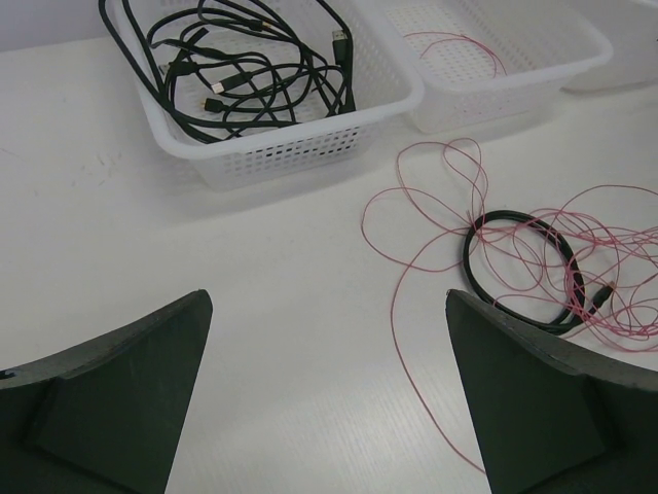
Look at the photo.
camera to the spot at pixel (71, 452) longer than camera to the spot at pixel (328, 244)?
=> no
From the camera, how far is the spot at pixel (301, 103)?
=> 49.8 cm
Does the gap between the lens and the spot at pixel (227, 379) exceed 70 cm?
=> no
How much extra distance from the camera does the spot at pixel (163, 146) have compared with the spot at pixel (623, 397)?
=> 28.1 cm
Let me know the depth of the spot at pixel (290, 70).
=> 52.4 cm
